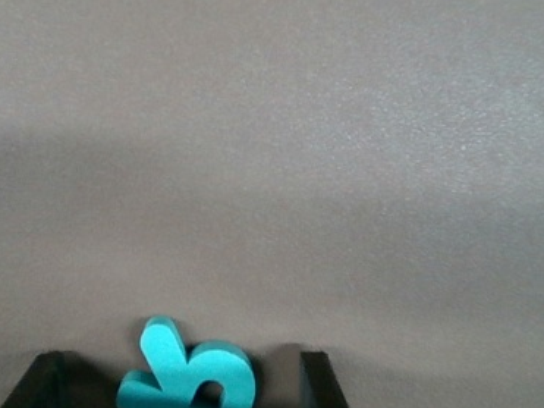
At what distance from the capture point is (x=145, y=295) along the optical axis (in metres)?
0.155

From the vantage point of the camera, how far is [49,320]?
152 mm

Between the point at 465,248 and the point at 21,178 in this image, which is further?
the point at 465,248

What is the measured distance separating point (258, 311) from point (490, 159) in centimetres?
7.9

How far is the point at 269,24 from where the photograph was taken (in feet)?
0.503

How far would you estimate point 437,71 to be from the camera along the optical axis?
0.162m

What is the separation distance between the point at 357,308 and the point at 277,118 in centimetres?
5.8

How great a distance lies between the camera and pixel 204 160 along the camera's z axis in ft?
0.506

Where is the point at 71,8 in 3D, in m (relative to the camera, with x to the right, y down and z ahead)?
(-0.054, -0.053, 0.145)

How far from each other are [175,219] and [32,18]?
6.6 centimetres

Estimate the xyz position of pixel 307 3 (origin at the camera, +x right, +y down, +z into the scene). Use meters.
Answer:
(0.010, -0.055, 0.154)

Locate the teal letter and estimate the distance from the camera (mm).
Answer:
(188, 383), 150 mm

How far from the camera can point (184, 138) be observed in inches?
6.02

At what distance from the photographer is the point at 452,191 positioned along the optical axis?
16.6 centimetres

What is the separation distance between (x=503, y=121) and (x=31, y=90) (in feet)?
0.432

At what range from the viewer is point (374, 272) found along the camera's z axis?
164 mm
